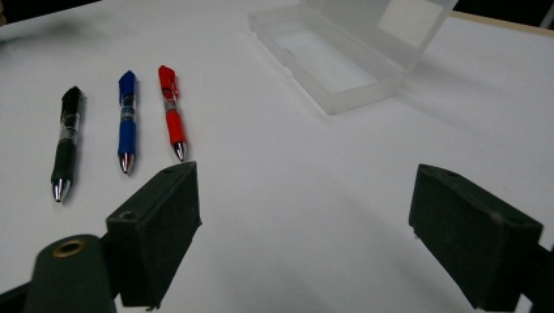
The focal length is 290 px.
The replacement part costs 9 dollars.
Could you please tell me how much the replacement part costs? 9 dollars
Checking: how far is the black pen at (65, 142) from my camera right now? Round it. The estimated depth of the black pen at (65, 142) from the camera is 21 centimeters.
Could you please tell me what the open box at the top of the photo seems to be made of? Translucent plastic
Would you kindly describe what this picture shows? Three pens, one black, one blue and one red, lie on a white surface near an open translucent box, with dark gripper jaws in the foreground.
